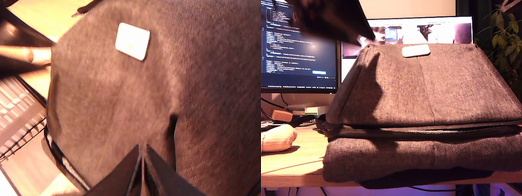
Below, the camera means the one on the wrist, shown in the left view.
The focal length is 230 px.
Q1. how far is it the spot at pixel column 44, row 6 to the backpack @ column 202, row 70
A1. 688 mm or so.

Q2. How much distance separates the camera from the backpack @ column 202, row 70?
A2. The backpack @ column 202, row 70 sits about 187 mm away.

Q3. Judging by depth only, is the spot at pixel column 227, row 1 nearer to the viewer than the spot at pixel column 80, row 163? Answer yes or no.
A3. Yes

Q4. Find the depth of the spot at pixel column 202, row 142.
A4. That's 185 mm.

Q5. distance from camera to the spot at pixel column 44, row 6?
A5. Looks like 738 mm.

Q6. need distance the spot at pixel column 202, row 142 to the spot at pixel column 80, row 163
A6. About 154 mm apart.

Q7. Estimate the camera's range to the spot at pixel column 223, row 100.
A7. The spot at pixel column 223, row 100 sits about 188 mm away.

